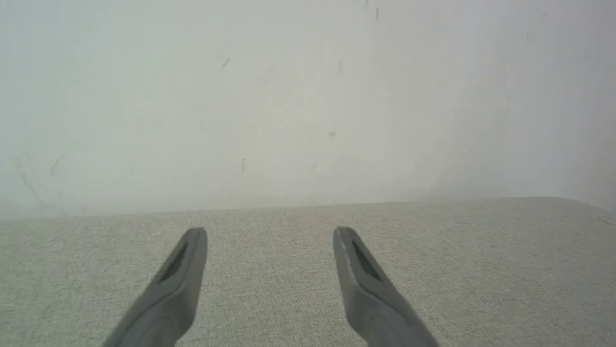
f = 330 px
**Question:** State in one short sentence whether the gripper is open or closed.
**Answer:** The gripper is open.

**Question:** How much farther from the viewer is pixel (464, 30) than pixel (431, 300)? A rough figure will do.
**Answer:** 254 mm

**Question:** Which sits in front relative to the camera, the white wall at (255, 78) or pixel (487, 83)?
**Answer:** the white wall at (255, 78)

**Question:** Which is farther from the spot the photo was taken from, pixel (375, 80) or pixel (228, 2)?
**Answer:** pixel (375, 80)

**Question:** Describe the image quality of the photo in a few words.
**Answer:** Soft, hazy and low in contrast

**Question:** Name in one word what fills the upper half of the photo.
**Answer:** wall

